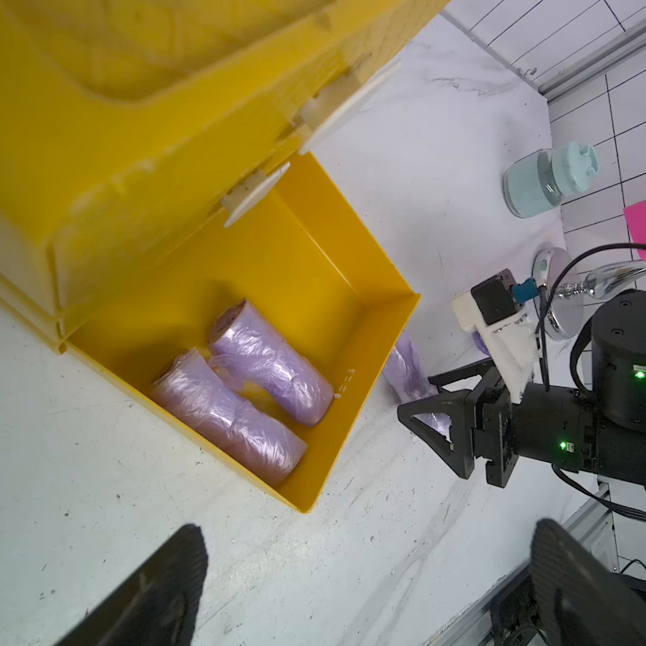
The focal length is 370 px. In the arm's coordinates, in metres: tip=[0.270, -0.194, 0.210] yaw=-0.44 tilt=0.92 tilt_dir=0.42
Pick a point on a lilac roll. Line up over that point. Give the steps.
Lilac roll: pixel (191, 393)
Spot straight below the gripper: (165, 453)
Error right in the image: about 0.002 m
Error up in the image: about 0.036 m
Image right, in the arm's axes = (cos(yaw), sin(yaw)) = (cos(-0.44), sin(-0.44)) = (0.905, -0.426)
Image up, in the arm's axes = (-sin(yaw), cos(yaw)) = (0.426, 0.905)
Move = error right * image right + error up * image up = 0.002 * (0.905, -0.426) + 0.036 * (0.426, 0.905) = (0.017, 0.032) m
Target = tip + move = (0.270, -0.194) + (0.017, 0.032) = (0.287, -0.162) m
Length of the move = sqrt(0.017^2 + 0.032^2) = 0.036 m
Lined up to begin with (within 0.02 m)? 0.036 >= 0.02, so no
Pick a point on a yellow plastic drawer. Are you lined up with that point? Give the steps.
Yellow plastic drawer: pixel (300, 257)
Spot straight below the gripper: (165, 453)
Error right in the image: about 0.092 m
Error up in the image: about 0.146 m
Image right, in the arm's axes = (cos(yaw), sin(yaw)) = (cos(-0.44), sin(-0.44)) = (0.905, -0.426)
Image up, in the arm's axes = (-sin(yaw), cos(yaw)) = (0.426, 0.905)
Move = error right * image right + error up * image up = 0.092 * (0.905, -0.426) + 0.146 * (0.426, 0.905) = (0.145, 0.093) m
Target = tip + move = (0.270, -0.194) + (0.145, 0.093) = (0.415, -0.101) m
Length of the move = sqrt(0.145^2 + 0.093^2) = 0.172 m
Lined up (within 0.02 m)? 0.172 >= 0.02, so no
